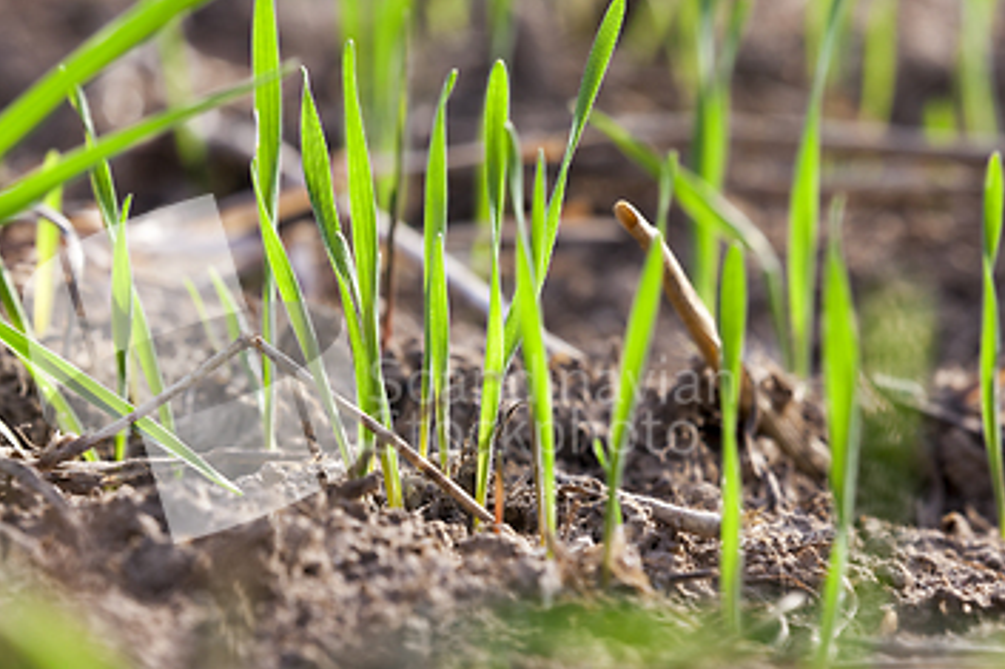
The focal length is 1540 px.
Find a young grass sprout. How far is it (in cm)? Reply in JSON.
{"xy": [992, 340], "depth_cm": 31.2}
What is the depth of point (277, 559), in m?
0.255
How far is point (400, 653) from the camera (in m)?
0.239
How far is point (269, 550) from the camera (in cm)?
25.6
